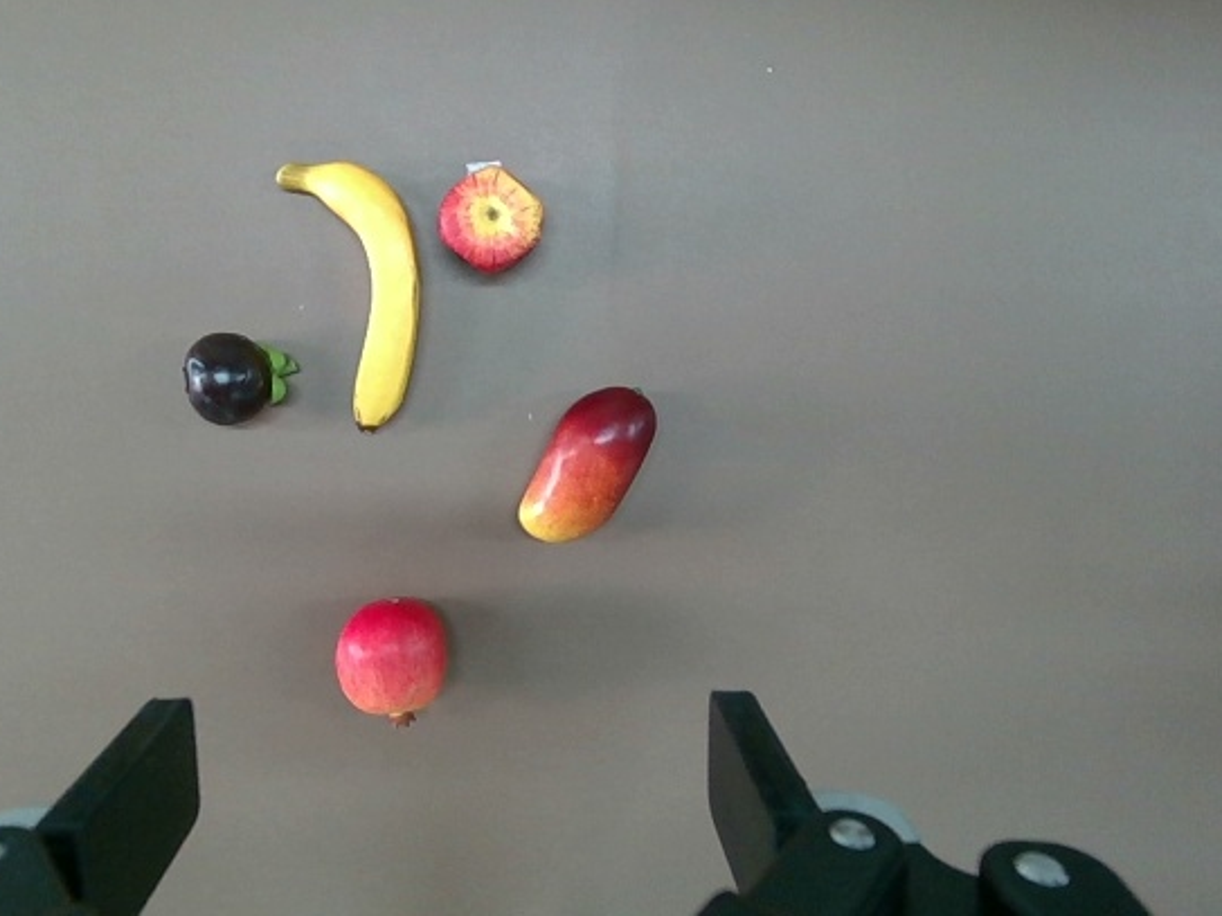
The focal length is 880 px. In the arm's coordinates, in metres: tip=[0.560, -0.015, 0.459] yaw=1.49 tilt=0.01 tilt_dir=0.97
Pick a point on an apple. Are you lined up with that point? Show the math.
Apple: at (491, 221)
Going straight down, the gripper lands at: (493, 411)
Gap right in the image ≈ 0.001 m
Gap up in the image ≈ 0.131 m
Image right, in the arm's axes = (cos(yaw), sin(yaw)) = (cos(1.49), sin(1.49)) = (0.081, 0.997)
Image up, in the arm's axes = (-sin(yaw), cos(yaw)) = (-0.997, 0.081)
Move = gap right × image right + gap up × image up = 0.001 × (0.081, 0.997) + 0.131 × (-0.997, 0.081) = (-0.131, 0.012) m
Goal = tip + move = (0.560, -0.015) + (-0.131, 0.012) = (0.429, -0.003) m
Length of the move = √((-0.131)² + 0.012²) = 0.132 m
Lined up (within 0.02 m)? 0.132 ≥ 0.02, so no
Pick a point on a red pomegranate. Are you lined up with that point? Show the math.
Red pomegranate: at (390, 658)
Going straight down, the gripper lands at: (493, 411)
Gap right in the image ≈ -0.071 m
Gap up in the image ≈ -0.155 m
Image right, in the arm's axes = (cos(yaw), sin(yaw)) = (cos(1.49), sin(1.49)) = (0.081, 0.997)
Image up, in the arm's axes = (-sin(yaw), cos(yaw)) = (-0.997, 0.081)
Move = gap right × image right + gap up × image up = -0.071 × (0.081, 0.997) + (-0.155) × (-0.997, 0.081) = (0.149, -0.083) m
Goal = tip + move = (0.560, -0.015) + (0.149, -0.083) = (0.709, -0.098) m
Length of the move = √(0.149² + (-0.083)²) = 0.171 m
Lined up (within 0.02 m)? 0.171 ≥ 0.02, so no
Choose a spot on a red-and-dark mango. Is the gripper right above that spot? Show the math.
Red-and-dark mango: at (588, 467)
Going straight down, the gripper lands at: (493, 411)
Gap right in the image ≈ 0.063 m
Gap up in the image ≈ -0.031 m
Image right, in the arm's axes = (cos(yaw), sin(yaw)) = (cos(1.49), sin(1.49)) = (0.081, 0.997)
Image up, in the arm's axes = (-sin(yaw), cos(yaw)) = (-0.997, 0.081)
Move = gap right × image right + gap up × image up = 0.063 × (0.081, 0.997) + (-0.031) × (-0.997, 0.081) = (0.036, 0.060) m
Goal = tip + move = (0.560, -0.015) + (0.036, 0.060) = (0.596, 0.045) m
Length of the move = √(0.036² + 0.060²) = 0.070 m
Lined up (within 0.02 m)? 0.070 ≥ 0.02, so no
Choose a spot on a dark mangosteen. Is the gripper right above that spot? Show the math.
Dark mangosteen: at (232, 381)
Going straight down, the gripper lands at: (493, 411)
Gap right in the image ≈ -0.171 m
Gap up in the image ≈ 0.029 m
Image right, in the arm's axes = (cos(yaw), sin(yaw)) = (cos(1.49), sin(1.49)) = (0.081, 0.997)
Image up, in the arm's axes = (-sin(yaw), cos(yaw)) = (-0.997, 0.081)
Move = gap right × image right + gap up × image up = -0.171 × (0.081, 0.997) + 0.029 × (-0.997, 0.081) = (-0.043, -0.168) m
Goal = tip + move = (0.560, -0.015) + (-0.043, -0.168) = (0.517, -0.183) m
Length of the move = √((-0.043)² + (-0.168)²) = 0.173 m
Lined up (within 0.02 m)? 0.173 ≥ 0.02, so no
